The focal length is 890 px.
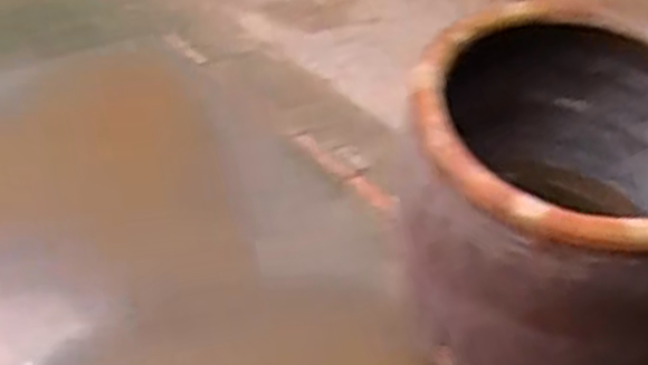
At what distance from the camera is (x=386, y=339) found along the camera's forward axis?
6.670 ft

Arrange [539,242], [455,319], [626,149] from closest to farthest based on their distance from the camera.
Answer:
[539,242] → [455,319] → [626,149]

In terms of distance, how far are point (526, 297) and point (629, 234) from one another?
0.198 metres

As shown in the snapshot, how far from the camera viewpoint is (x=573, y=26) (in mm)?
1804

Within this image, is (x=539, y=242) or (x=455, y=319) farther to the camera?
(x=455, y=319)

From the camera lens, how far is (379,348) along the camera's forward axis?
2.011m

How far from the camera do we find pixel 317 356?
1.994 m

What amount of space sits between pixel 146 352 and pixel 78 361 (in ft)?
0.477

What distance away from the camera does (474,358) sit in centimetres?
183.1

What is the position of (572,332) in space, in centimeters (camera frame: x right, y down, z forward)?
(45.3, 27.3, 161.3)

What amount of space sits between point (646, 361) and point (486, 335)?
25.56 inches

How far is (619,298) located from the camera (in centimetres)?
152.7

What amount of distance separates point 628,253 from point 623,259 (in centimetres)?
1.3

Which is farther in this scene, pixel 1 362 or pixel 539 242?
pixel 1 362

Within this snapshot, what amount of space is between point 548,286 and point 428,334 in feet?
1.479

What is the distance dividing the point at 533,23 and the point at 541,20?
0.68 inches

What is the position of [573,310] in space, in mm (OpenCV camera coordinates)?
(439, 226, 1557)

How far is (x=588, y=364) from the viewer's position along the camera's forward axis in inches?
66.62

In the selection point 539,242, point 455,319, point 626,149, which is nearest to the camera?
point 539,242

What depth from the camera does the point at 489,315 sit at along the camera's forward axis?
1673 millimetres

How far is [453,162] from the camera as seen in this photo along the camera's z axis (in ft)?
4.952

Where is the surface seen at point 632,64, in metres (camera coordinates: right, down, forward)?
(0.647, -0.247, 1.876)

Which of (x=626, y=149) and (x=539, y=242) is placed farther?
(x=626, y=149)
